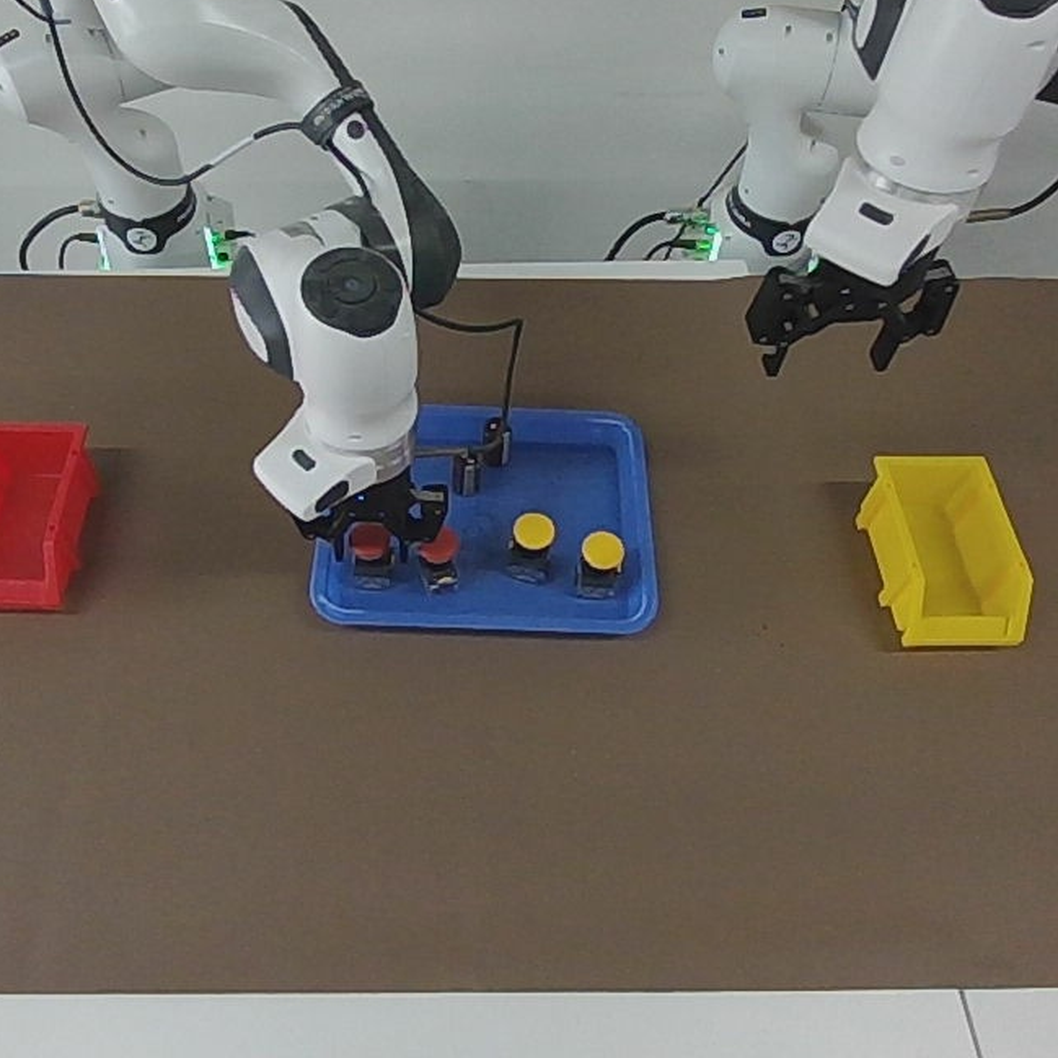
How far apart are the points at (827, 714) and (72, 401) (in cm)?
85.1
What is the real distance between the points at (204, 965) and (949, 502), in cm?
82.9
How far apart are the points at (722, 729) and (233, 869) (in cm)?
44.7
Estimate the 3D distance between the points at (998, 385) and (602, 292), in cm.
47.1
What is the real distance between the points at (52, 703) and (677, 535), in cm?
62.6
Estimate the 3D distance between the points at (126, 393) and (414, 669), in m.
0.47
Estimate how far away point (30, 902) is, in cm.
81.6
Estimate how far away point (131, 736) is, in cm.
89.9
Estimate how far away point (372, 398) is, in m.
0.70
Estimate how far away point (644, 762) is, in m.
0.90
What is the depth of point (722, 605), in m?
0.99
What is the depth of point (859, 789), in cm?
88.0
